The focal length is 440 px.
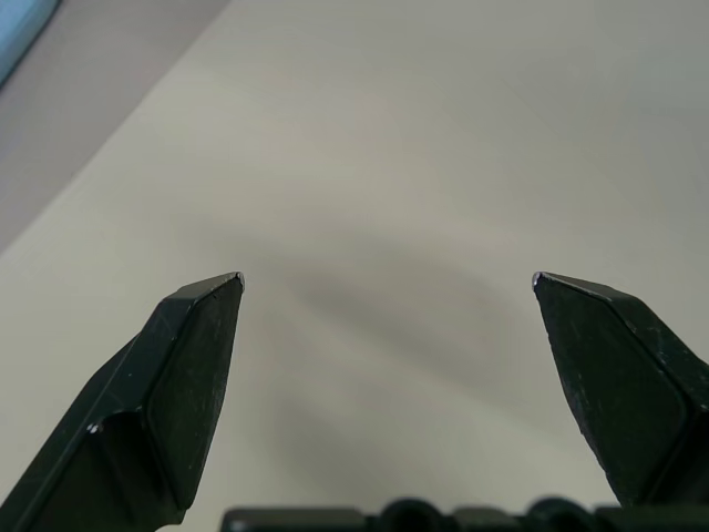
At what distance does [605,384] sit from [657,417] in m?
0.012

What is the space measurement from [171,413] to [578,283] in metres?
0.080

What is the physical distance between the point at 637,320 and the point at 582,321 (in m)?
0.012

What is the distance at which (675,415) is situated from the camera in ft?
0.200

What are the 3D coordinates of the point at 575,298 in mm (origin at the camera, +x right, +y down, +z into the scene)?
(44, 6, 86)

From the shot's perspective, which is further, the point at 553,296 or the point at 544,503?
the point at 553,296

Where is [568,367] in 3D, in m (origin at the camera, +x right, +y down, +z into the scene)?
(0.043, 0.020, 0.088)

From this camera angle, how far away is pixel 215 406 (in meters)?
0.081

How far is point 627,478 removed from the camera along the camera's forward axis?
70mm

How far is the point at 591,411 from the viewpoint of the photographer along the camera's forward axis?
0.080 metres

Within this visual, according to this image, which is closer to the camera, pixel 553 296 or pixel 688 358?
pixel 688 358

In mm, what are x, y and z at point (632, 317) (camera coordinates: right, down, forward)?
(47, 8, 73)

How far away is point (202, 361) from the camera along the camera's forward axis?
0.247ft

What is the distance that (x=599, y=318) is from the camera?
7.8 cm

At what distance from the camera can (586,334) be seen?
8.2 cm

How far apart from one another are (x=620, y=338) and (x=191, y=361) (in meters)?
0.071

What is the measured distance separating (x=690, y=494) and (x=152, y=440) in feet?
0.253

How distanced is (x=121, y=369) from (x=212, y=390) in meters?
0.019

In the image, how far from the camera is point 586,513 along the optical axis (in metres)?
0.053

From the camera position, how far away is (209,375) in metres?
0.079
